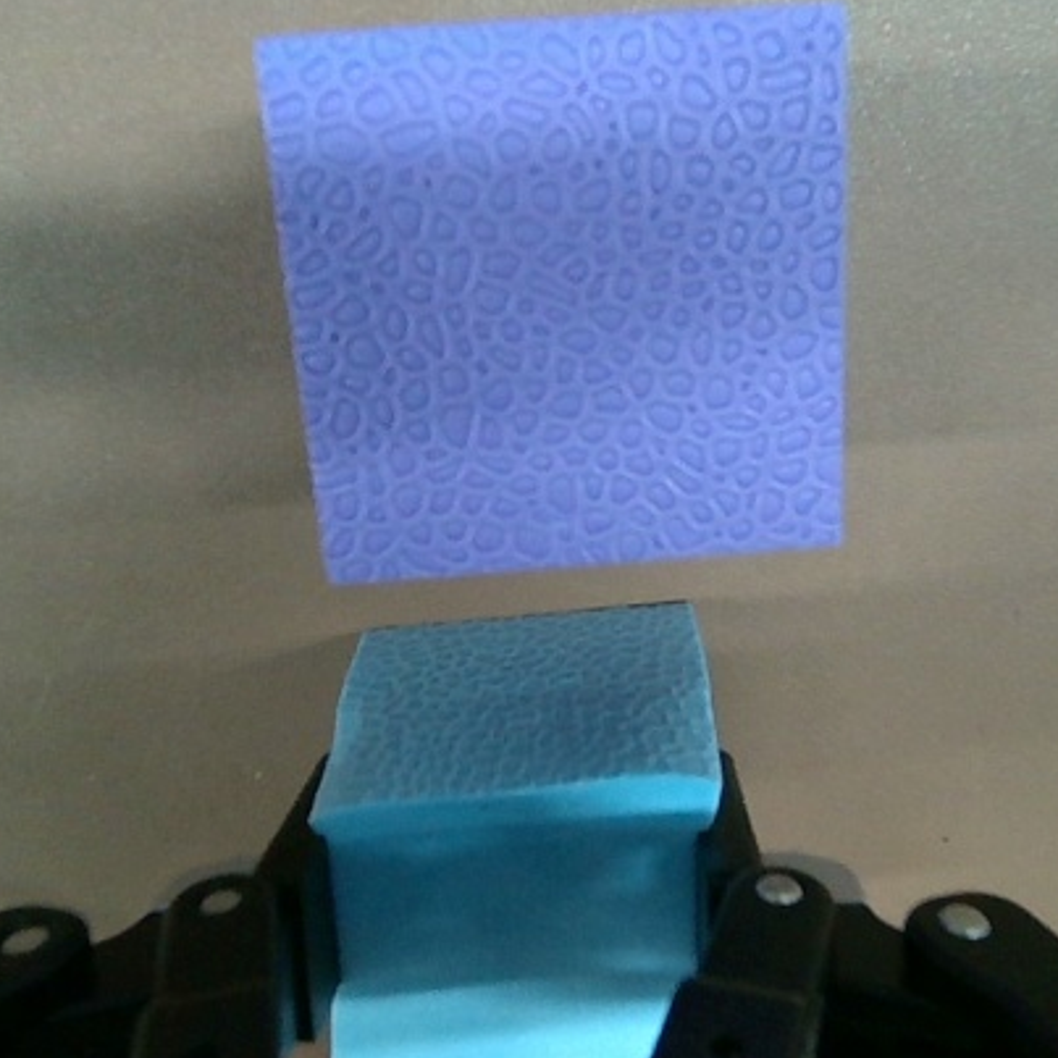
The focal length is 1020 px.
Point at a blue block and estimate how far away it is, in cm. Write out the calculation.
Pixel: (521, 791)
Endpoints: (332, 861), (699, 830)
Span in the image = sqrt((699 - 332)**2 + (861 - 830)**2) = 368 px
Actual span ~ 4.6 cm
Depth = focal length * actual span / span in the image = 1020 * 4.6 / 368 = 12.8 cm
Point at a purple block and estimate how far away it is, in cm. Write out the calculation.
Pixel: (563, 232)
Endpoints: (291, 311), (841, 277)
Span in the image = sqrt((841 - 291)**2 + (311 - 277)**2) = 551 px
Actual span ~ 5.7 cm
Depth = focal length * actual span / span in the image = 1020 * 5.7 / 551 = 10.6 cm
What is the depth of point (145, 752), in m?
0.185
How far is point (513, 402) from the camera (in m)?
0.109
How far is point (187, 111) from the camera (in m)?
0.155
